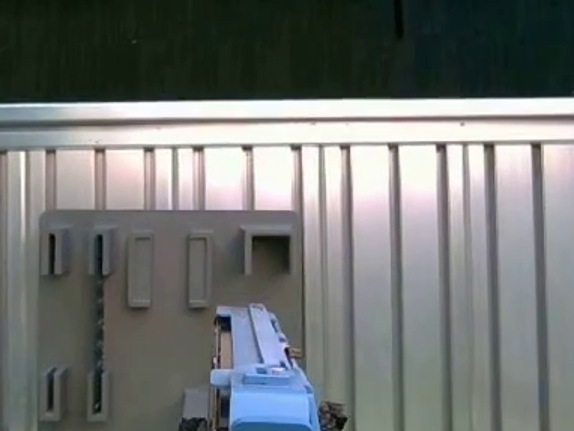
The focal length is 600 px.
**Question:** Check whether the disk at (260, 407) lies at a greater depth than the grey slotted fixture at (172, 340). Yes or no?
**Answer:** No

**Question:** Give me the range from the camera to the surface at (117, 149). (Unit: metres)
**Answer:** 0.466

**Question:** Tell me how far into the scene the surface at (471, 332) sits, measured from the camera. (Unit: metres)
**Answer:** 0.506

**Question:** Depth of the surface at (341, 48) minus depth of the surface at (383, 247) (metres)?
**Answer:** 0.816

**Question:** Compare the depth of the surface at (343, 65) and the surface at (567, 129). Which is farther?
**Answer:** surface at (343, 65)

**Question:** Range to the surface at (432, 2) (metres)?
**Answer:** 1.340

